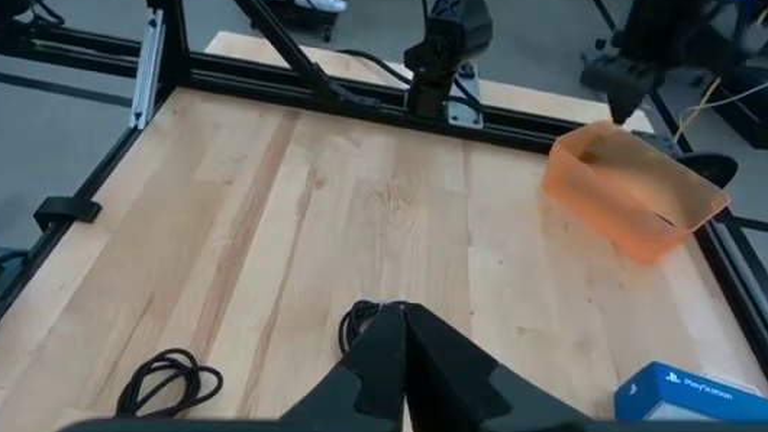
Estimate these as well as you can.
The blue box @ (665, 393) sits 35.8 centimetres from the gripper's fingertips.
